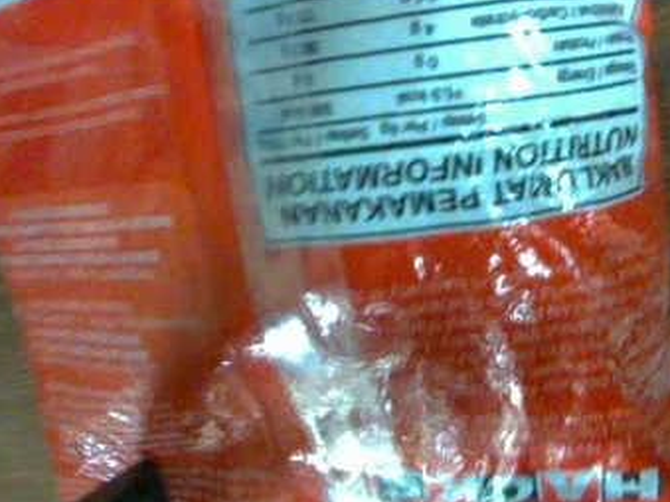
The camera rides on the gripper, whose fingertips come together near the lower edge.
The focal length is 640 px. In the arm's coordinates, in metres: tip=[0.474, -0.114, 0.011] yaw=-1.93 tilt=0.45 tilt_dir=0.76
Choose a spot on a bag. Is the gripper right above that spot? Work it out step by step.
Bag: at (307, 107)
Spot straight below the gripper: (417, 492)
Error right in the image ~ -0.004 m
Error up in the image ~ 0.055 m
Image right, in the arm's axes = (cos(yaw), sin(yaw)) = (cos(-1.93), sin(-1.93)) = (-0.352, -0.936)
Image up, in the arm's axes = (-sin(yaw), cos(yaw)) = (0.936, -0.352)
Move = error right * image right + error up * image up = -0.004 * (-0.352, -0.936) + 0.055 * (0.936, -0.352) = (0.053, -0.016) m
Target = tip + move = (0.474, -0.114) + (0.053, -0.016) = (0.527, -0.130) m
Distance to move = sqrt(0.053**2 + (-0.016)**2) = 0.055 m
Lined up (within 0.02 m)? 0.055 >= 0.02, so no
